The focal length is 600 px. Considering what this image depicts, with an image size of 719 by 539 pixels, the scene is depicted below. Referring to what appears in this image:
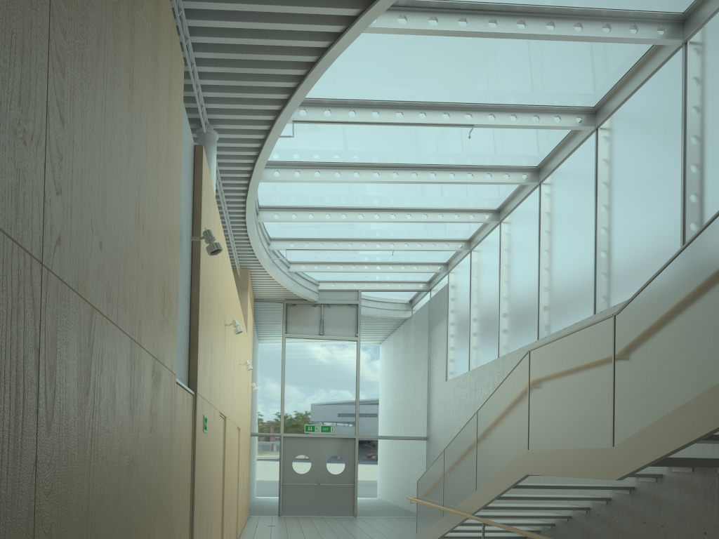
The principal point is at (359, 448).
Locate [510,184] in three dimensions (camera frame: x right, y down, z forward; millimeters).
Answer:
(2406, -4196, 9486)

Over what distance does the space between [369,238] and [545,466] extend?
845 centimetres

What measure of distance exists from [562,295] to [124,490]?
7662 millimetres

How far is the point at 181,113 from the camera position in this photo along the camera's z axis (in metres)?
3.86

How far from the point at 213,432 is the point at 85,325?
4.23 m

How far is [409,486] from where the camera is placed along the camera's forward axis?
52.8 ft

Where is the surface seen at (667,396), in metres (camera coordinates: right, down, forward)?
(1.99, -0.33, 3.86)

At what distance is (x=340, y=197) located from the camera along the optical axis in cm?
1029

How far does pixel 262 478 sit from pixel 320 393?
2709 mm

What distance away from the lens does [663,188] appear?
645 centimetres

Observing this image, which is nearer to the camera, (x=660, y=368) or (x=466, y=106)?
(x=660, y=368)

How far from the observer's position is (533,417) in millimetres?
5856

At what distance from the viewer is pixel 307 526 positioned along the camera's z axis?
13.3 m

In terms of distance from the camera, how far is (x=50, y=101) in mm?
1691

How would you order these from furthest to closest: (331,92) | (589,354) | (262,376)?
(262,376)
(331,92)
(589,354)

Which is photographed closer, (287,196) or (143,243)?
(143,243)

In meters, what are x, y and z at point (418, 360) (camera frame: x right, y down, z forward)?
(1.59, -2.38, 16.20)

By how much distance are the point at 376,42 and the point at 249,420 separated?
9465mm

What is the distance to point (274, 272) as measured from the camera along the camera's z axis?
1291cm

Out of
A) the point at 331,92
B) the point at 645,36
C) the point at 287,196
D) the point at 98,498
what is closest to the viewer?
the point at 98,498

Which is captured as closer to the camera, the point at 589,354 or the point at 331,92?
the point at 589,354

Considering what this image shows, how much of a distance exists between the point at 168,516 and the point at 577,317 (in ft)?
21.5

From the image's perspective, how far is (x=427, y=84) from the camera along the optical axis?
7.03m
